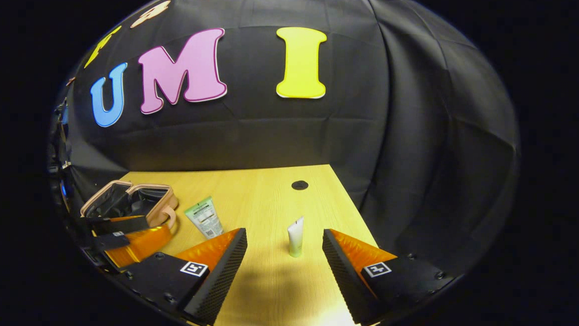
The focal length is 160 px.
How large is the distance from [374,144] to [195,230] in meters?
0.727

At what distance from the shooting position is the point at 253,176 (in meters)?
0.584

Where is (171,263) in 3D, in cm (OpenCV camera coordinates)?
(-6.8, 6.8, 5.6)

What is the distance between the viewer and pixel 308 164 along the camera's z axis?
2.105 feet

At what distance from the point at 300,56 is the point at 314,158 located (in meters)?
0.432

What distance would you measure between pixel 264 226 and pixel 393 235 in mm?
682

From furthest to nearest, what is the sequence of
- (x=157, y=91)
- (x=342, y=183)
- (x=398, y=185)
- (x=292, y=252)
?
(x=342, y=183) > (x=398, y=185) > (x=157, y=91) > (x=292, y=252)

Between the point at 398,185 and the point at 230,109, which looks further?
the point at 398,185

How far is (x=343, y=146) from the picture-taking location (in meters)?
0.613

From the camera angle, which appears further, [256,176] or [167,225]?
[256,176]

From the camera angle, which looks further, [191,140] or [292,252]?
[191,140]

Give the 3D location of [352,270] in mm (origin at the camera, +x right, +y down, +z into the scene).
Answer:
(39, 74, 70)

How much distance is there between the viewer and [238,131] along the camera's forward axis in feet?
1.704

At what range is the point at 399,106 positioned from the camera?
0.488 meters

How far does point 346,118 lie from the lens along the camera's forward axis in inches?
21.66

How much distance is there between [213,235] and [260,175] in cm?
35.9

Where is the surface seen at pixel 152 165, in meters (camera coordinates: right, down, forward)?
(-0.641, 0.018, 0.550)

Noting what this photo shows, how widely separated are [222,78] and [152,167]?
0.572 meters

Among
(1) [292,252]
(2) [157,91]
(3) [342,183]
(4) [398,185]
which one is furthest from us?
(3) [342,183]

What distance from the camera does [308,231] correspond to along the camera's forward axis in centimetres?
33.4

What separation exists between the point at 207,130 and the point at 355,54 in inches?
24.79

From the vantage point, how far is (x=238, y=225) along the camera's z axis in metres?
0.354

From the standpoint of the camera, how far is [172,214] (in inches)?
12.11
